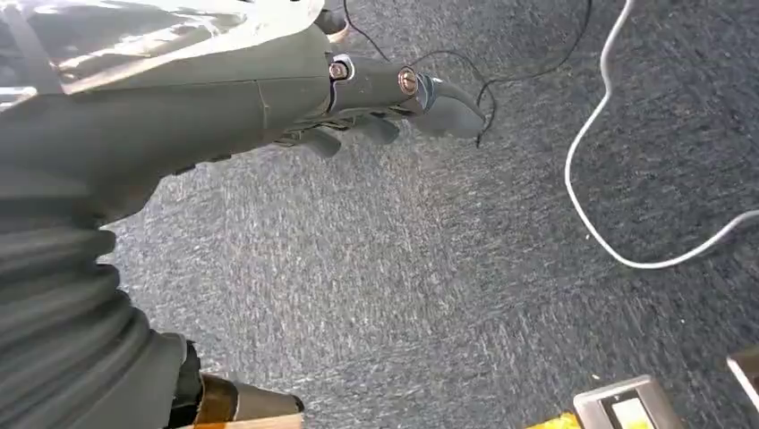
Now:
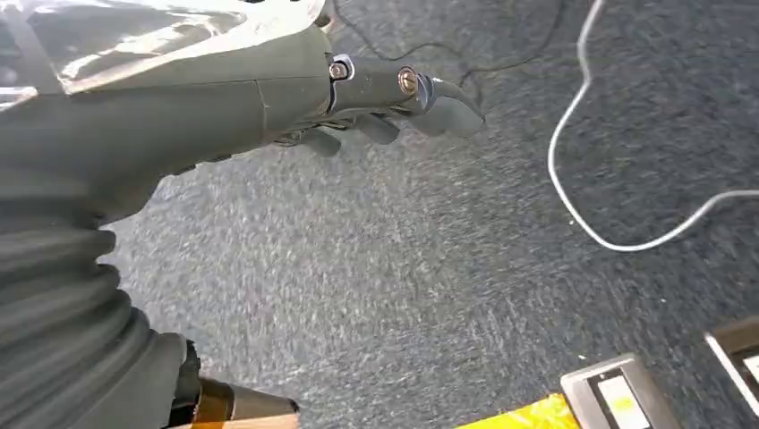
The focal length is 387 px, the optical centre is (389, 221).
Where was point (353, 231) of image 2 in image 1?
[364, 238]
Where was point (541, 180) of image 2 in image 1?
[557, 193]
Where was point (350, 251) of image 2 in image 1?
[360, 259]
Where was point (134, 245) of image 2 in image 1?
[146, 246]
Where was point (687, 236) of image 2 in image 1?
[709, 255]
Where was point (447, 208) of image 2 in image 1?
[460, 219]
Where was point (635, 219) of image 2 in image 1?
[654, 235]
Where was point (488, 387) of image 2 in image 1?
[498, 404]
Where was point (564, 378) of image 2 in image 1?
[577, 398]
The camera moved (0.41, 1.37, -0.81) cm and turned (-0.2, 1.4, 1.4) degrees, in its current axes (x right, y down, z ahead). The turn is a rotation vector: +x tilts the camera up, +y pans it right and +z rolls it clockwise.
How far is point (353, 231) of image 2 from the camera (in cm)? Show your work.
Match in image 1: (364, 238)
Lens distortion: small
Corrected for the turn = (364, 238) rotated by (0.2, -1.4, -1.4) degrees = (355, 237)
Disparity in y = 237 - 231 = 6 px, too small to triangulate
Depth ≈ 73.9 cm
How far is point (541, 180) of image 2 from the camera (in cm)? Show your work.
Match in image 1: (557, 193)
Lens distortion: small
Corrected for the turn = (557, 193) rotated by (0.2, -1.4, -1.4) degrees = (545, 188)
Disparity in y = 188 - 180 = 8 px, too small to triangulate
Depth ≈ 68.1 cm
